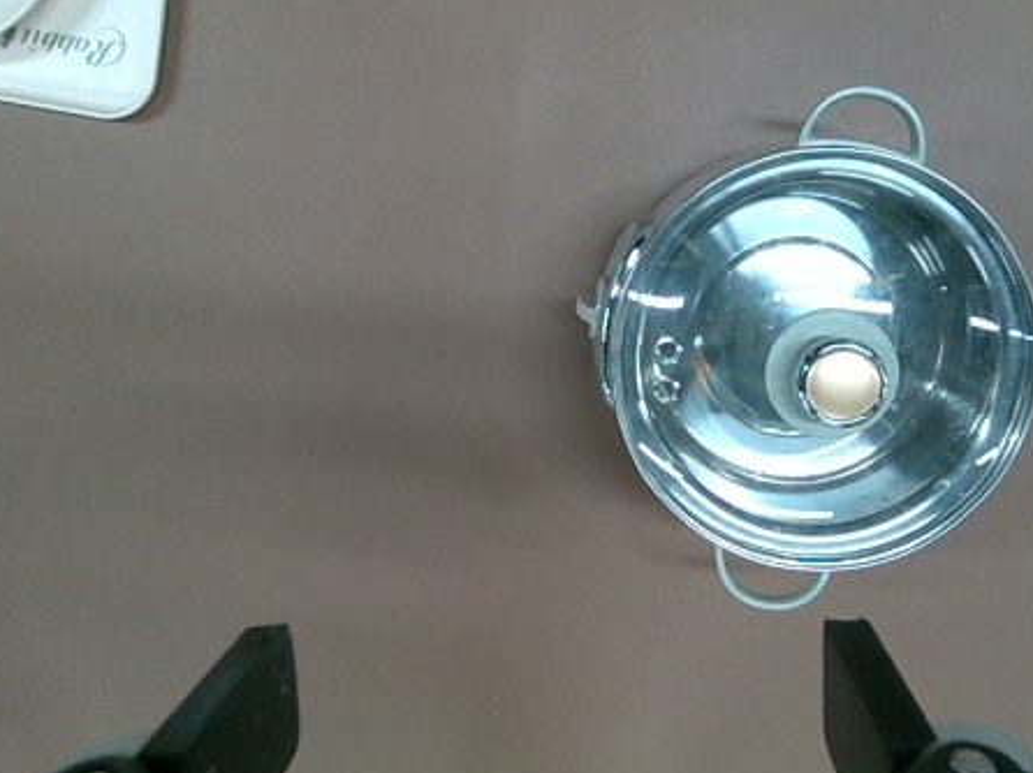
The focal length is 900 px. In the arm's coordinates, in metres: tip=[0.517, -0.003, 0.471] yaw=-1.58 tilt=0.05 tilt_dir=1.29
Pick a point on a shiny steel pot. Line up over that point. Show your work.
Shiny steel pot: pixel (821, 359)
Going straight down, the gripper lands at: (625, 353)
Gap right in the image ~ 0.101 m
Gap up in the image ~ 0.004 m
Image right, in the arm's axes = (cos(yaw), sin(yaw)) = (cos(-1.58), sin(-1.58)) = (-0.009, -1.000)
Image up, in the arm's axes = (-sin(yaw), cos(yaw)) = (1.000, -0.009)
Move = gap right * image right + gap up * image up = 0.101 * (-0.009, -1.000) + 0.004 * (1.000, -0.009) = (0.003, -0.101) m
Target = tip + move = (0.517, -0.003) + (0.003, -0.101) = (0.520, -0.104) m
Distance to move = sqrt(0.003**2 + (-0.101)**2) = 0.101 m
Lined up already (within 0.02 m)? 0.101 >= 0.02, so no
